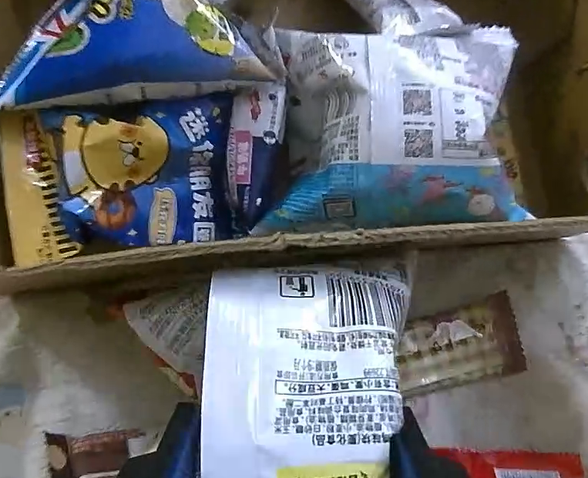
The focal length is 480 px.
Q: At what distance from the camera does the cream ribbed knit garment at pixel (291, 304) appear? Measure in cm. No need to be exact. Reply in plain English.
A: I don't see any cream ribbed knit garment in this image.
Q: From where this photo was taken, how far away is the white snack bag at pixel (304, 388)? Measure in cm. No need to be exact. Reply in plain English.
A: The image puts the white snack bag at pixel (304, 388) at a depth of 10 centimetres.
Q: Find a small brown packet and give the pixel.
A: (85, 455)
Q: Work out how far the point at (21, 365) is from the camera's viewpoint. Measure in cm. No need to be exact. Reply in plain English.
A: From the lens, the point at (21, 365) is about 16 centimetres away.
